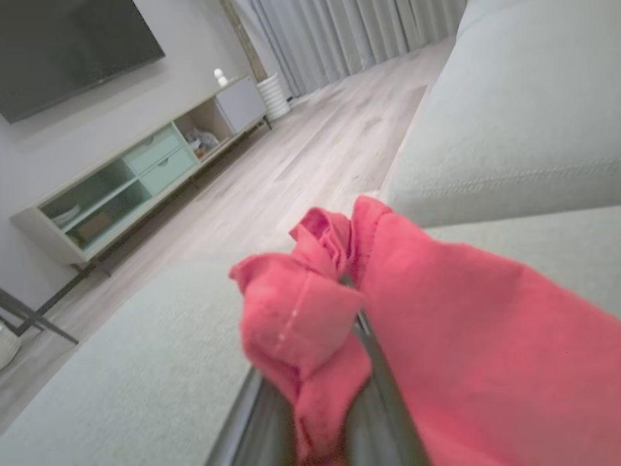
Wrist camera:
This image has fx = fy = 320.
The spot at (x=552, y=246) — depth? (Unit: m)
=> Depth: 0.226 m.
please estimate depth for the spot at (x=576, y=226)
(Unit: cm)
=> Close to 23.7 cm.
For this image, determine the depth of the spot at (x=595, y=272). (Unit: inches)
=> Roughly 7.4 in from the viewpoint.
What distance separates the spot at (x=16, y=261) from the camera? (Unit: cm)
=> That's 166.8 cm.
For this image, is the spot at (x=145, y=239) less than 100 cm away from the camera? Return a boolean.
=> False
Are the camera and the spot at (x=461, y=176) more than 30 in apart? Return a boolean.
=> False
